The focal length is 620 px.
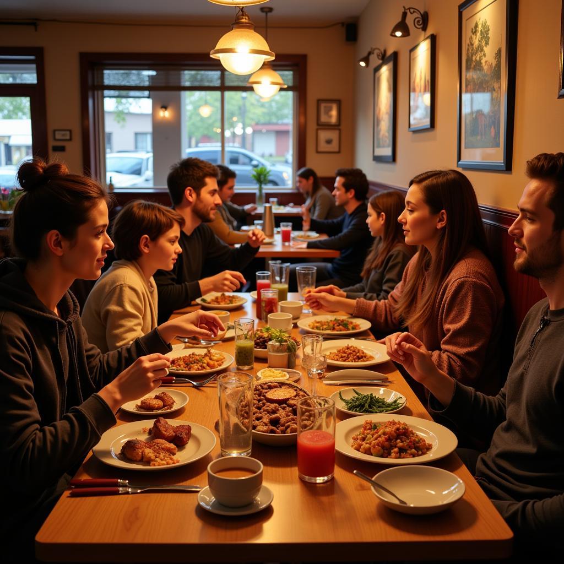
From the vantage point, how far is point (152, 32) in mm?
8023

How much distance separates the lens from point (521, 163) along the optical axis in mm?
2619

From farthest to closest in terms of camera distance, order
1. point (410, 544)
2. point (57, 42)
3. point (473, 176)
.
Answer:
1. point (57, 42)
2. point (473, 176)
3. point (410, 544)

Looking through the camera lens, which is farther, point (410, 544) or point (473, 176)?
point (473, 176)

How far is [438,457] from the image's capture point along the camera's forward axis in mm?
1379

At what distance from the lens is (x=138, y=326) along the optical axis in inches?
89.4

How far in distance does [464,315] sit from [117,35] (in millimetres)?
7229

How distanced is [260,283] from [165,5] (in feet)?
18.2

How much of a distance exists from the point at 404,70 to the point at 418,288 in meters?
3.15

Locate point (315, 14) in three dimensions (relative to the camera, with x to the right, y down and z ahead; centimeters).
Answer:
(41, -328, 760)

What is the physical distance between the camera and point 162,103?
341 inches

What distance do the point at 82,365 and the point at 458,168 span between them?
253cm

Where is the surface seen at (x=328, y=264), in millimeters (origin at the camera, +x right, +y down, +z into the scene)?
(387, -149, 5172)

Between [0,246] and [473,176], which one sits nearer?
[0,246]

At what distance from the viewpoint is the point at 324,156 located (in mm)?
8422

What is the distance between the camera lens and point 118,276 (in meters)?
2.38

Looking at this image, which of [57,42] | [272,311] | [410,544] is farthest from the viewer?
[57,42]

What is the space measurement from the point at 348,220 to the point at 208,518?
13.7 feet

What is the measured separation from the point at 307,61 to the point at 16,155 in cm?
426

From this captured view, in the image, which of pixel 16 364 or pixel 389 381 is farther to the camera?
pixel 389 381

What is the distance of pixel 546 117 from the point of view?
7.72 ft

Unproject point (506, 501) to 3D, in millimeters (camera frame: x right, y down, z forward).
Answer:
(542, 529, 1497)

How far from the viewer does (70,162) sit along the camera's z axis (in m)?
8.28
